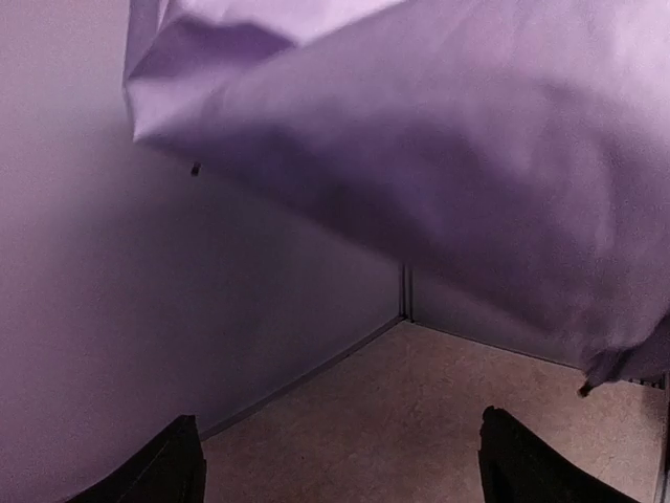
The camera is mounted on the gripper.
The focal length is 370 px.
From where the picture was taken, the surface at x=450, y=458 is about 20.2 in away.
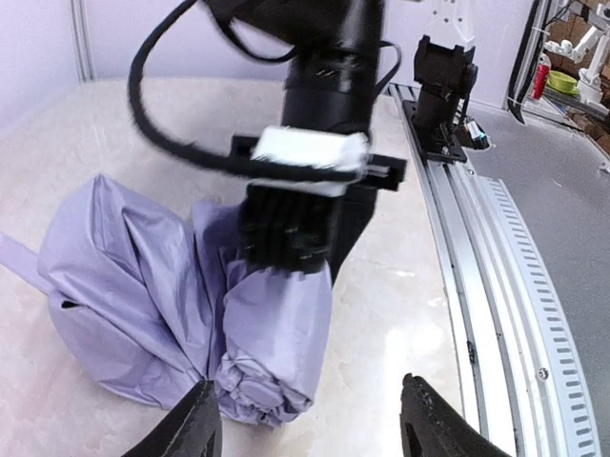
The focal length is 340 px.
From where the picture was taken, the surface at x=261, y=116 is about 18.9 in away.
